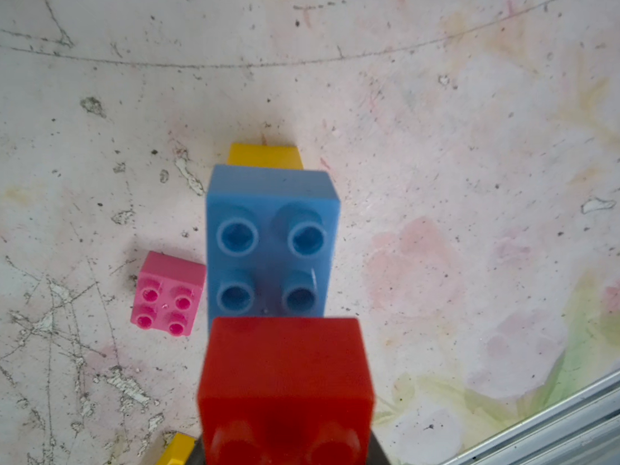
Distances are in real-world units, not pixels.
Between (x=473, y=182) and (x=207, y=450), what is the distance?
178 mm

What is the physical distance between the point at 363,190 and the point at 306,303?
10.8cm

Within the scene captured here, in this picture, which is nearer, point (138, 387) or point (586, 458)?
point (138, 387)

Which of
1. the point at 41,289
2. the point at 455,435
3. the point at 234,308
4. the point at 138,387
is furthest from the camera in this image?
the point at 455,435

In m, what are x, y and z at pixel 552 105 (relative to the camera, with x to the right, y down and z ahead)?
(0.114, -0.056, 0.187)

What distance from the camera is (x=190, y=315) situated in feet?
0.627

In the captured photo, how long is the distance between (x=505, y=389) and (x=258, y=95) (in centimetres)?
25.3

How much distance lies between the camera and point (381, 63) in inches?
6.61

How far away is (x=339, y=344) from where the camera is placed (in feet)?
0.244

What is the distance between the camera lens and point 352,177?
190 millimetres

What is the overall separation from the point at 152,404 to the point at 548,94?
0.918ft

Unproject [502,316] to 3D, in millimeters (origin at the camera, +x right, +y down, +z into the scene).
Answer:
(120, 50, 243)

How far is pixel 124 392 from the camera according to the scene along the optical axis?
0.234 meters

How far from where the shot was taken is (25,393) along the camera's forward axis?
0.740 ft

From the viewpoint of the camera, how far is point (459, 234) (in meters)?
0.212

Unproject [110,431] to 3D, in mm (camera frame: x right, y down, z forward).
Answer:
(-139, 129, 249)

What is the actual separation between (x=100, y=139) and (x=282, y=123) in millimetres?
83

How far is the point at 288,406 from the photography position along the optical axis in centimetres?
6.4

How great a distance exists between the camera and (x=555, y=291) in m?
0.239

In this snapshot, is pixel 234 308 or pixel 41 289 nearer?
pixel 234 308

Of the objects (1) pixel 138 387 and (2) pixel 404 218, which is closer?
(2) pixel 404 218

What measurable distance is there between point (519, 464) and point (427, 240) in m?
0.231

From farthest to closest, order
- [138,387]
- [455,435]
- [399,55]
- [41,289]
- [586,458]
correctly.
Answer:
[586,458], [455,435], [138,387], [41,289], [399,55]
